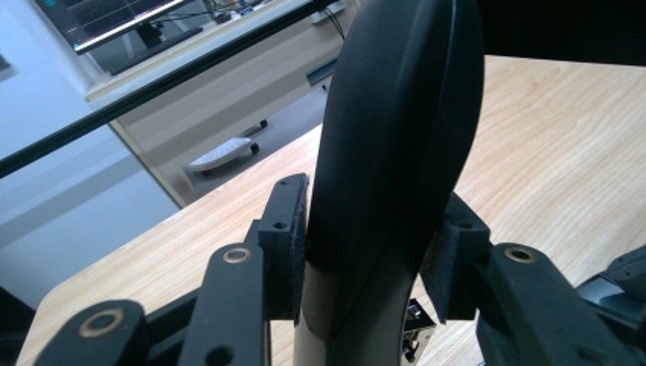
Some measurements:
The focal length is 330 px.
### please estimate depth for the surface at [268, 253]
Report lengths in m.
Close to 0.075 meters.

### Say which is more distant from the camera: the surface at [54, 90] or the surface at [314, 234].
The surface at [54, 90] is farther.

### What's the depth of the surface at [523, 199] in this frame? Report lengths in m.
About 0.306 meters.

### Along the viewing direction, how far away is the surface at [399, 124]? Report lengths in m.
Around 0.066 meters.

